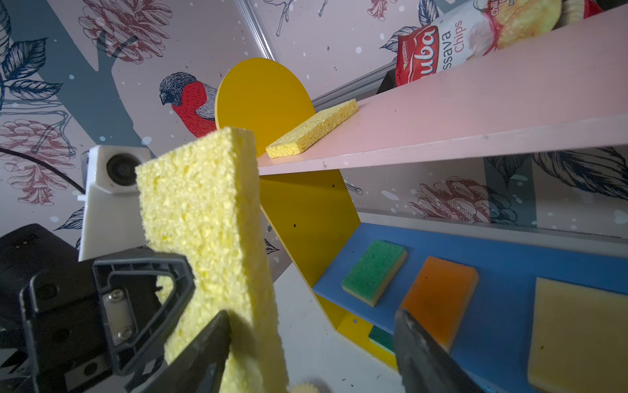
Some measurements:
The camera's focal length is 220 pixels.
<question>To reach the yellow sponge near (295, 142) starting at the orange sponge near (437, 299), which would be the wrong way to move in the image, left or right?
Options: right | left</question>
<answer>right</answer>
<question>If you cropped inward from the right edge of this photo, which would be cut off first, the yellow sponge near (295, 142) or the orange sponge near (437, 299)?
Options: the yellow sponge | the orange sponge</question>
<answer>the orange sponge</answer>
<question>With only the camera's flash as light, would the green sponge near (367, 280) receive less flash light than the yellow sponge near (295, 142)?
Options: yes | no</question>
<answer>yes</answer>
